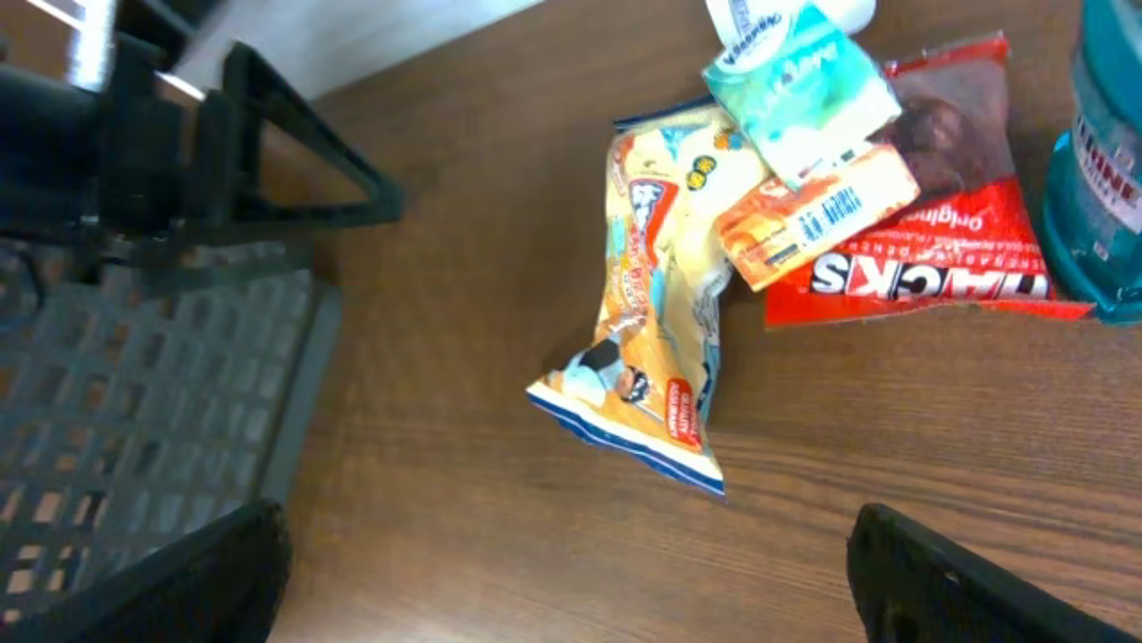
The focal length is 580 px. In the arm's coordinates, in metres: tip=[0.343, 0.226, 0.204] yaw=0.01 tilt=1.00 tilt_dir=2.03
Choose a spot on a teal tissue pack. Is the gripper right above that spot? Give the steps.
Teal tissue pack: at (798, 86)
Where the gripper would land: (834, 566)
Gap right in the picture ≈ 0.035 m, ignoring height (the point only appears left of the landing spot because of the viewpoint)
Gap up in the picture ≈ 0.187 m
Picture right, in the arm's axes = (cos(yaw), sin(yaw)) = (cos(0.01), sin(0.01)) = (1.000, 0.010)
Picture up, in the arm's axes = (-sin(yaw), cos(yaw)) = (-0.010, 1.000)
Move = gap right · picture right + gap up · picture up = 0.035 · (1.000, 0.010) + 0.187 · (-0.010, 1.000) = (0.033, 0.187) m
New position = tip + move = (0.343, 0.226) + (0.033, 0.187) = (0.376, 0.413) m
Length of the move = √(0.033² + 0.187²) = 0.190 m
Lined up (within 0.02 m)? 0.190 ≥ 0.02, so no
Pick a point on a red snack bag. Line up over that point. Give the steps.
Red snack bag: at (950, 252)
Where the gripper would land: (834, 566)
Gap right in the picture ≈ 0.072 m
Gap up in the picture ≈ 0.117 m
Picture right, in the arm's axes = (cos(yaw), sin(yaw)) = (cos(0.01), sin(0.01)) = (1.000, 0.010)
Picture up, in the arm's axes = (-sin(yaw), cos(yaw)) = (-0.010, 1.000)
Move = gap right · picture right + gap up · picture up = 0.072 · (1.000, 0.010) + 0.117 · (-0.010, 1.000) = (0.071, 0.118) m
New position = tip + move = (0.343, 0.226) + (0.071, 0.118) = (0.414, 0.344) m
Length of the move = √(0.071² + 0.118²) = 0.138 m
Lined up to begin with (within 0.02 m)? 0.138 ≥ 0.02, so no
